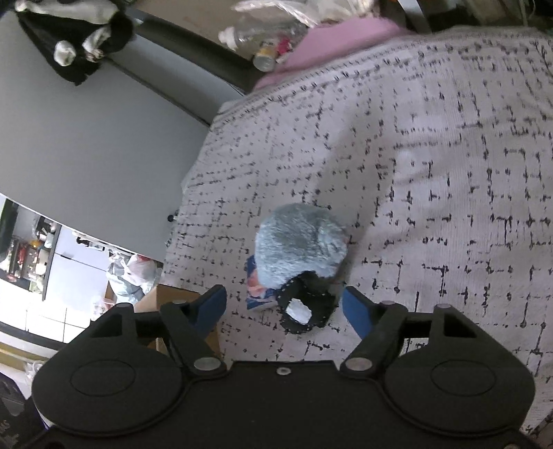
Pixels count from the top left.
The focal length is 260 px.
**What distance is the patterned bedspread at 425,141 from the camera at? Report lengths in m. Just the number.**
0.222

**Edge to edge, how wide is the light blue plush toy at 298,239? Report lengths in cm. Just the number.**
8.2

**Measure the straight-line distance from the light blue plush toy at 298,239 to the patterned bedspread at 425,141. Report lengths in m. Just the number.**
0.163

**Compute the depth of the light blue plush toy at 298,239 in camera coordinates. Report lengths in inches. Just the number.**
8.5

